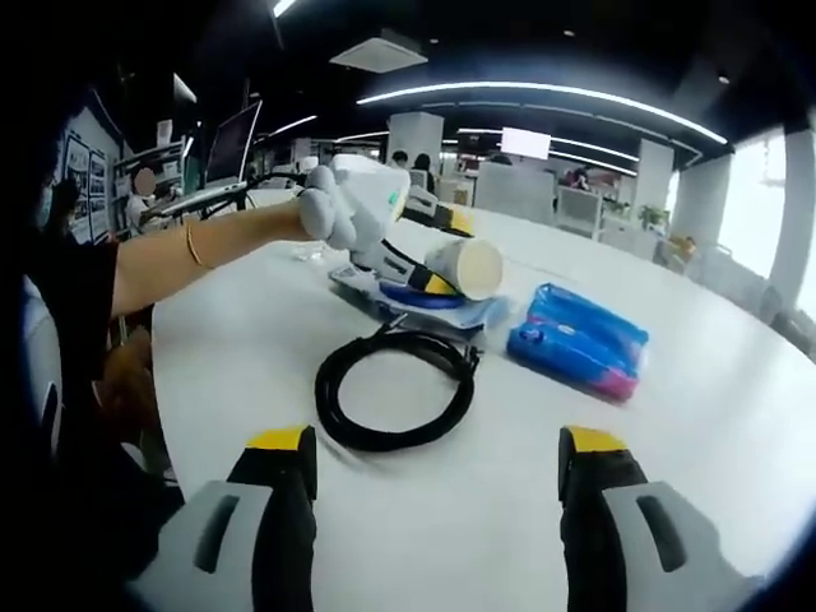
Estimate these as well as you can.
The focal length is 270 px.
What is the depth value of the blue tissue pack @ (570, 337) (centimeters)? Roughly 23.2 centimeters
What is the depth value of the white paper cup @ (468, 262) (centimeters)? Roughly 29.1 centimeters
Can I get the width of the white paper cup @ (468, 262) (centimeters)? Roughly 7.8 centimeters
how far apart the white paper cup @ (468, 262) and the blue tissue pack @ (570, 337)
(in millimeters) Roughly 134 millimeters
